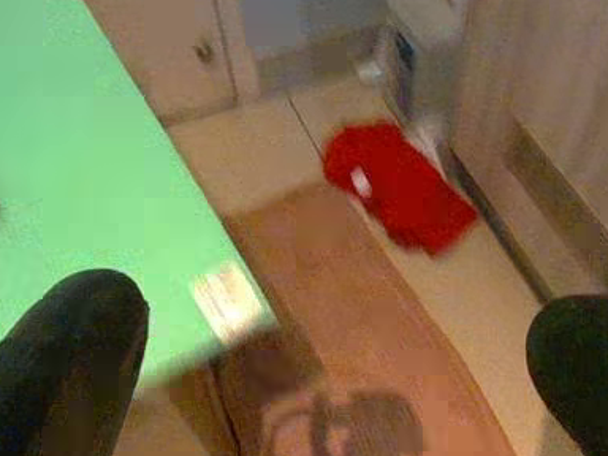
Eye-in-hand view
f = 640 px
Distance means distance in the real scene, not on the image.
Q1. The spot at column 387, row 152 and the spot at column 580, row 246: distance? Answer in a sentence.
A1. Measured in 3D, the distance from the spot at column 387, row 152 to the spot at column 580, row 246 is 36.1 cm.

Q2. Work out how far the spot at column 387, row 152 is from the camera's viewpoint. Answer in a sentence.
A2. The spot at column 387, row 152 has a depth from the camera of 100.6 cm.

Q3. need distance the spot at column 523, row 206 to the spot at column 236, row 325
Answer in a sentence.
A3. The distance of the spot at column 523, row 206 from the spot at column 236, row 325 is about 64.3 cm.

Q4. Between the spot at column 523, row 206 and the spot at column 81, row 311, what's closest to the camera? Answer in a sentence.
A4. For the spot at column 523, row 206 versus the spot at column 81, row 311, closer to the camera is the spot at column 81, row 311.

Q5. Distance of the spot at column 330, row 205 from the lens? Answer in a sentence.
A5. From the look of it, the spot at column 330, row 205 is 101.5 cm from the camera.

Q6. For this image, is the spot at column 201, row 206 less than 18 cm away from the camera? Write 1 for yes and 0 for no.
A6. 0

Q7. Guess how far the spot at column 580, row 246 is from the lens. Answer in a sentence.
A7. In camera coordinates, the spot at column 580, row 246 has a depth of 72.9 cm.

Q8. More than 10 cm between the camera and the spot at column 236, row 325? Write 1 for yes and 0 for no.
A8. 1

